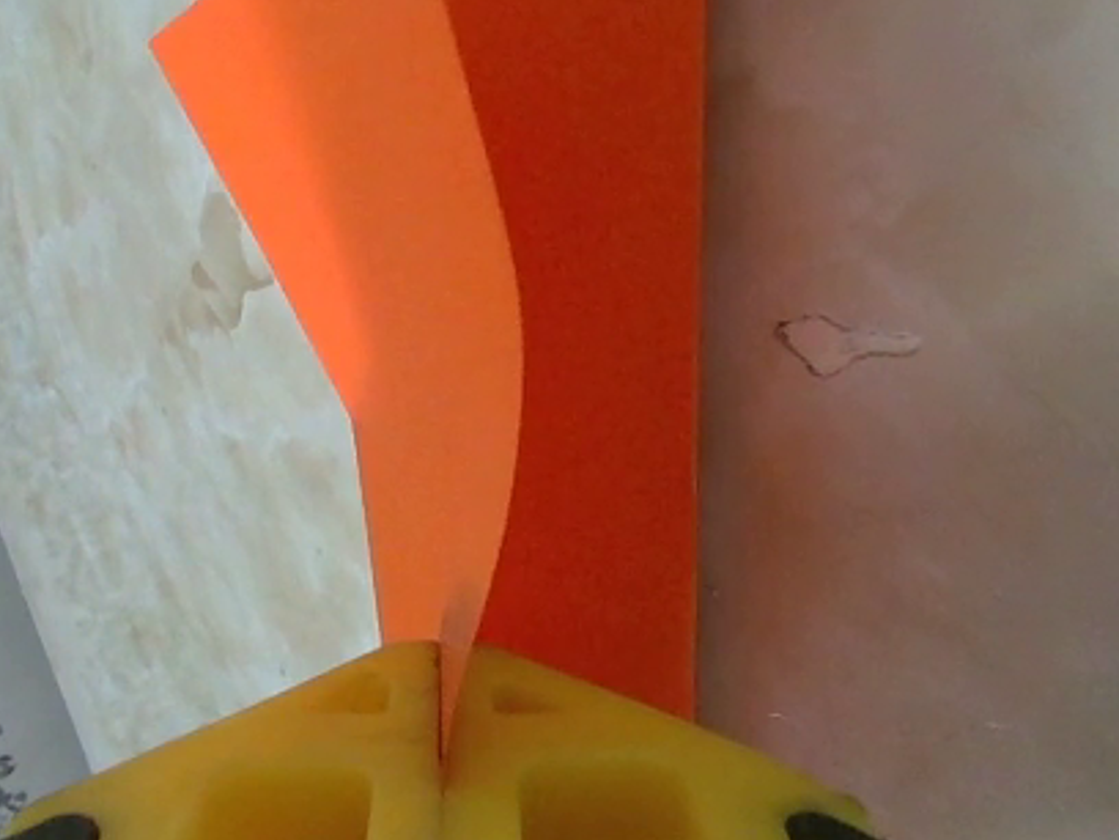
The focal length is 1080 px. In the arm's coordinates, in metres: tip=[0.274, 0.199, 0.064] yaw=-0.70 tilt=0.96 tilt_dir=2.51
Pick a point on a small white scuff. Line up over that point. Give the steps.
Small white scuff: at (821, 341)
Where the gripper would land: (834, 467)
Gap right in the picture ~ -0.004 m
Gap up in the picture ~ 0.015 m
Picture right, in the arm's axes = (cos(yaw), sin(yaw)) = (cos(-0.70), sin(-0.70)) = (0.765, -0.644)
Picture up, in the arm's axes = (-sin(yaw), cos(yaw)) = (0.644, 0.765)
Move = gap right * picture right + gap up * picture up = -0.004 * (0.765, -0.644) + 0.015 * (0.644, 0.765) = (0.007, 0.014) m
New position = tip + move = (0.274, 0.199) + (0.007, 0.014) = (0.281, 0.213) m
Length of the move = sqrt(0.007**2 + 0.014**2) = 0.016 m
Lined up before the move (within 0.02 m)? 0.016 < 0.02, so yes
